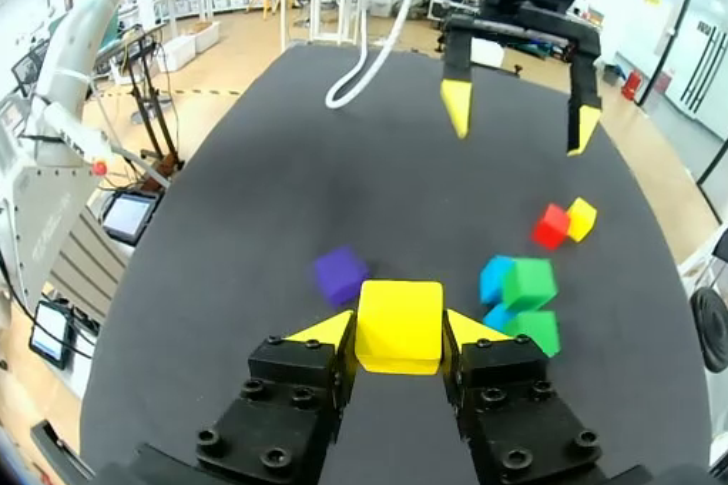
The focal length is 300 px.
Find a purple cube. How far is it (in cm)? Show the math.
Location: (341, 273)
Endpoints: (319, 287), (365, 264)
Apparent span = sqrt((365 - 319)**2 + (287 - 264)**2) = 51 px
Actual span ~ 3.8 cm
Depth = focal length * actual span / apparent span = 300 * 3.8 / 51 = 22.4 cm
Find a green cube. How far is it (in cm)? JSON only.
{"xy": [534, 323], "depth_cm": 17.3}
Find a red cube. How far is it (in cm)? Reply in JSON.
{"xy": [550, 230], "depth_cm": 28.4}
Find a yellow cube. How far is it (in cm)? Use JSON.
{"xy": [581, 214], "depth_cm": 29.5}
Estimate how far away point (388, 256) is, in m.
0.260
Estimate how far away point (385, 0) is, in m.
3.204
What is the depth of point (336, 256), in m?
0.218
